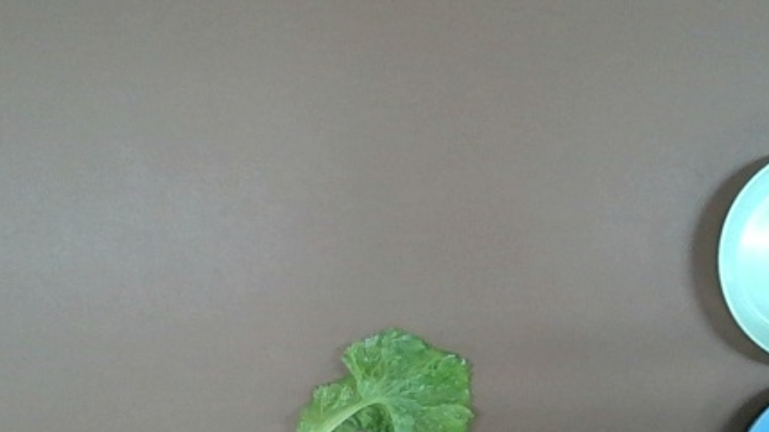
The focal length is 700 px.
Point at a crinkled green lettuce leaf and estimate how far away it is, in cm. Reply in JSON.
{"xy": [402, 393], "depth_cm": 62.7}
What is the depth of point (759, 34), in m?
0.630
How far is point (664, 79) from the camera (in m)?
0.630
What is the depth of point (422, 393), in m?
0.628
